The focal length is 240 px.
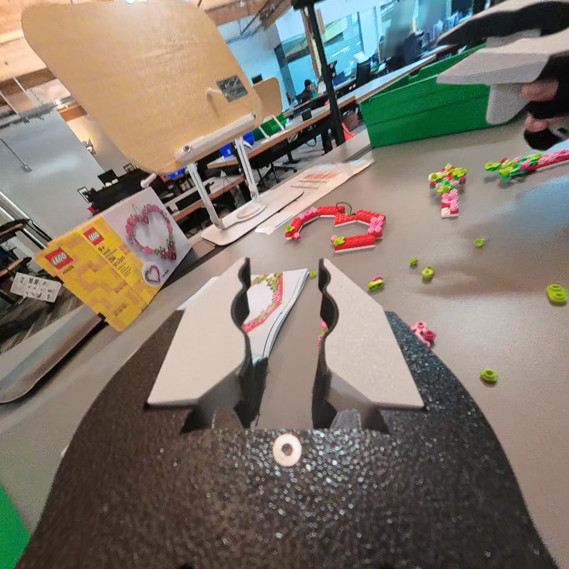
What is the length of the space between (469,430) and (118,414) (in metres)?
0.09

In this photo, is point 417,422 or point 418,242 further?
point 418,242

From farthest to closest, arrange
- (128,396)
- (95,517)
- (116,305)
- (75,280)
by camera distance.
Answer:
(116,305)
(75,280)
(128,396)
(95,517)

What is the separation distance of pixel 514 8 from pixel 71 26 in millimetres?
507

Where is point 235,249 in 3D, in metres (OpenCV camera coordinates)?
(-0.090, -0.064, 0.438)

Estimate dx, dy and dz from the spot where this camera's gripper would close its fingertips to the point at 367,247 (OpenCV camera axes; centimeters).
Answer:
(10.0, -2.9, 13.5)

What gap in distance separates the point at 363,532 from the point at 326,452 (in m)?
0.01

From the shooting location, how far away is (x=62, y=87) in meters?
4.66

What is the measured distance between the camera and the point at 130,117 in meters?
0.36

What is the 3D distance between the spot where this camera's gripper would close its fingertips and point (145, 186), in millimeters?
329

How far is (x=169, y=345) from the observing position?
0.255 ft

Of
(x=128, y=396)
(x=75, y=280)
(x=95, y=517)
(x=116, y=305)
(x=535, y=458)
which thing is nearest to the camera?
(x=95, y=517)

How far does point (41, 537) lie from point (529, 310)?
244 millimetres

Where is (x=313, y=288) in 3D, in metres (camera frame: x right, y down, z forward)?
(0.033, 0.004, 0.269)

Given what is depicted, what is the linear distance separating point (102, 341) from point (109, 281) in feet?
0.30

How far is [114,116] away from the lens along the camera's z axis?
13.61 inches

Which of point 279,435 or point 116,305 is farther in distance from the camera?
point 116,305

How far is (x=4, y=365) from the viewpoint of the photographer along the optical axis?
0.42m

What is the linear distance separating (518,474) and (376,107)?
637mm

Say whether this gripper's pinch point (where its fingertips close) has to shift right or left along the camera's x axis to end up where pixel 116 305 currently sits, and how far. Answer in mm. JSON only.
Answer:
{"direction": "left", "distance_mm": 247}

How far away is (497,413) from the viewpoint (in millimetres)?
129

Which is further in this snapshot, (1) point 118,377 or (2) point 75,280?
(2) point 75,280

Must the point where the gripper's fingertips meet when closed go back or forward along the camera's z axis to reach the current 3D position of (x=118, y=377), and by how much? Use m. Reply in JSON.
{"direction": "back", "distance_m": 0.084}

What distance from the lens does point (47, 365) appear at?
335mm

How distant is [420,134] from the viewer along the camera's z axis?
502 millimetres

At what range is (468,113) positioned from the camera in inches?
16.80

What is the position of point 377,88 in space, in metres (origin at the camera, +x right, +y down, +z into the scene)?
(0.829, -1.747, 2.131)
